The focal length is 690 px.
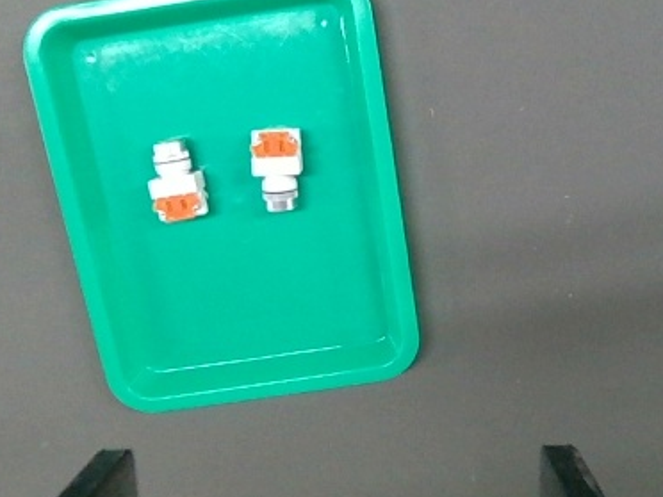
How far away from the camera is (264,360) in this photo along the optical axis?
1.991ft

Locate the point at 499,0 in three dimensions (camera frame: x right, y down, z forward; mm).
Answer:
(132, -194, 525)

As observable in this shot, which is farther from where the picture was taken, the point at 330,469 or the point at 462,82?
the point at 330,469

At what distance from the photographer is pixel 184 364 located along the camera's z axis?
2.019 ft

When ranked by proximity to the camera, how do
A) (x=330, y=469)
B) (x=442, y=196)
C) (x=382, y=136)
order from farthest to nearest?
(x=330, y=469), (x=442, y=196), (x=382, y=136)

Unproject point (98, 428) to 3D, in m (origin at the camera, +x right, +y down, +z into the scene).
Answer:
(-0.207, 0.161, 0.639)

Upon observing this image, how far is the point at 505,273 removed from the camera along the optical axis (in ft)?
1.902

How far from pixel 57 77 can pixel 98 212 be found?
0.359ft

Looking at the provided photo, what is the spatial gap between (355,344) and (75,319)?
0.242 metres

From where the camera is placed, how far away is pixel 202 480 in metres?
0.646

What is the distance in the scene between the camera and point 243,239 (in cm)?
58.4

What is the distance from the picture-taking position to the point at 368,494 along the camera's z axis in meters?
0.640

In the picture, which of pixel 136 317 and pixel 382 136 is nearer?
pixel 382 136

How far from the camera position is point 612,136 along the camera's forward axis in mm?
545

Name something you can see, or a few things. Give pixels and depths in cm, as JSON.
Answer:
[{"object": "green tray", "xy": [293, 298], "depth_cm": 59.4}]

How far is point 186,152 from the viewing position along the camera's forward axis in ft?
1.803

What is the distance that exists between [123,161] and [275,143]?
0.131 metres

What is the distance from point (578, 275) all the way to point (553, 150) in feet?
0.361
